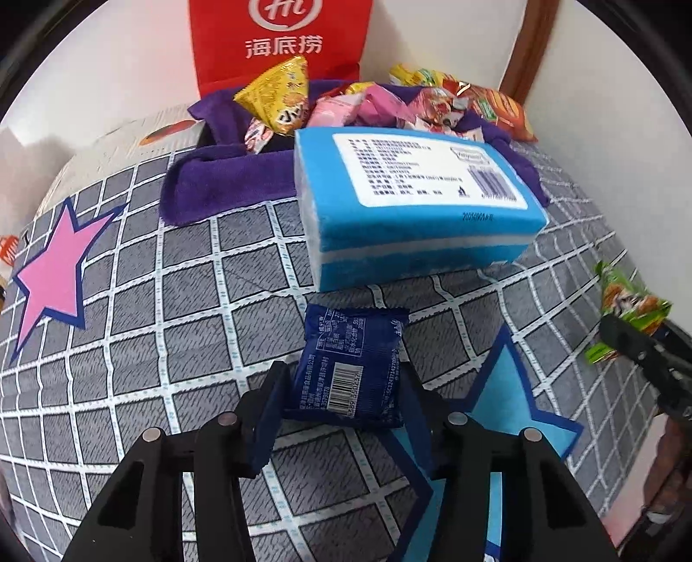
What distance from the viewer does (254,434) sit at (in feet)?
0.234

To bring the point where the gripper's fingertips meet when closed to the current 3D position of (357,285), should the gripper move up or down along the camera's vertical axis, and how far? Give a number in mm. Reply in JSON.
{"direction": "up", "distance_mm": 43}

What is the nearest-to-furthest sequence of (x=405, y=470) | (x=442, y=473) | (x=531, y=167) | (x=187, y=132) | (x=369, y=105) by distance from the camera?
(x=442, y=473)
(x=405, y=470)
(x=369, y=105)
(x=531, y=167)
(x=187, y=132)

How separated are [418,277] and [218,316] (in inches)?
4.74

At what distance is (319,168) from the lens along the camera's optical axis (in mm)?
116

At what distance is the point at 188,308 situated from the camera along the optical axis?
0.135 m

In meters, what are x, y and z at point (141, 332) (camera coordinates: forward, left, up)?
(0.123, 0.116, -0.019)

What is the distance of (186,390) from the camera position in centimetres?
11.3

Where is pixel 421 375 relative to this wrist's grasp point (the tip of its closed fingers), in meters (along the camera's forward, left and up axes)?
(0.002, -0.043, -0.005)

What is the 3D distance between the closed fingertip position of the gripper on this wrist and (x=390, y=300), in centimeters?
4.9

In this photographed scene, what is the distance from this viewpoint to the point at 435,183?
0.121m

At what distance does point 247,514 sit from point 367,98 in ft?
0.924

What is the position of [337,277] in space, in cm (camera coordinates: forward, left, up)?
(13.6, 0.1, 1.2)

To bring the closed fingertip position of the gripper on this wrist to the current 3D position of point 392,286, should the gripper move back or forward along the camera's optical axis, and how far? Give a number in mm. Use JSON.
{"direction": "forward", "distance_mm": 24}

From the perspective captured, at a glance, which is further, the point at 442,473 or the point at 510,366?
the point at 510,366

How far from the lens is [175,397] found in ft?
0.362

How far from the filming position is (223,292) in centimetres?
14.2

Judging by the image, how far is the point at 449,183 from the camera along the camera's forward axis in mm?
123

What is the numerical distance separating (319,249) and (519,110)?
50.0cm

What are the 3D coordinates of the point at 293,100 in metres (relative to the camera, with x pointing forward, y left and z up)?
(0.161, 0.037, 0.154)

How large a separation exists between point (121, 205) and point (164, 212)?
0.263 feet

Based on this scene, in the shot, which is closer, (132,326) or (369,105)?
(132,326)

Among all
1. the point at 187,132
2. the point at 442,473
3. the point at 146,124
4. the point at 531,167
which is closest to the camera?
the point at 442,473

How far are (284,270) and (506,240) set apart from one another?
14.0 cm

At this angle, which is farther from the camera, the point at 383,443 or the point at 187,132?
the point at 187,132

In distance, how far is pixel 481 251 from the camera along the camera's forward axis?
14.8 centimetres

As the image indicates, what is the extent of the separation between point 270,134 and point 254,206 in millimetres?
65
